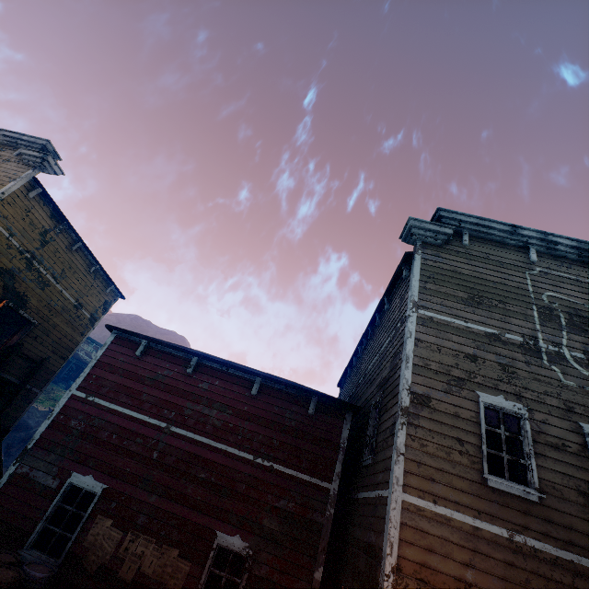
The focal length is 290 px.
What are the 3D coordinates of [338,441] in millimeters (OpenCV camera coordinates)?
(1218, 4089, 8203)

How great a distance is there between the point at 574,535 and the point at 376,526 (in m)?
3.21

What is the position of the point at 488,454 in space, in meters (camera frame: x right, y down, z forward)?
(3.98, 3.28, 6.05)

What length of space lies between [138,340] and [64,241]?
758 centimetres

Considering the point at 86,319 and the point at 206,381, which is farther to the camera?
the point at 86,319

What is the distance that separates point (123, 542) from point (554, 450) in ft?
30.8

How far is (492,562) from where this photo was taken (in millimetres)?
4660

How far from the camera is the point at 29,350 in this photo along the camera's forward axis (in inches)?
518

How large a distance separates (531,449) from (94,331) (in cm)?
9273

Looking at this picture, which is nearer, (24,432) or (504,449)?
(504,449)

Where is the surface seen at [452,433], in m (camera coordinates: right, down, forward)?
(3.08, 2.70, 5.74)

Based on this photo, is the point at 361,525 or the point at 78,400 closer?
the point at 361,525

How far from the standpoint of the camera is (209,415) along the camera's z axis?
8422 millimetres

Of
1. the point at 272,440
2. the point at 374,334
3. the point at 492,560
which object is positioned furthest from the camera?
the point at 374,334

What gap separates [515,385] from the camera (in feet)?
20.9

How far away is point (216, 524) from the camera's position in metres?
7.04

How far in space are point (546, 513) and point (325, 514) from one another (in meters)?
4.51

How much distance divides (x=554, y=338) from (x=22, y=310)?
18449 millimetres

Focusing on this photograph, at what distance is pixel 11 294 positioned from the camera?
1174 centimetres

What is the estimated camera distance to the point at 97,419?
27.0 ft

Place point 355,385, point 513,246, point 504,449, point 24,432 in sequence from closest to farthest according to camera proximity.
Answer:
1. point 504,449
2. point 513,246
3. point 355,385
4. point 24,432

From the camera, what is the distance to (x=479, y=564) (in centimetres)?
463

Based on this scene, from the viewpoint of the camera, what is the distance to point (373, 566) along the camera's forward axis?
504 cm
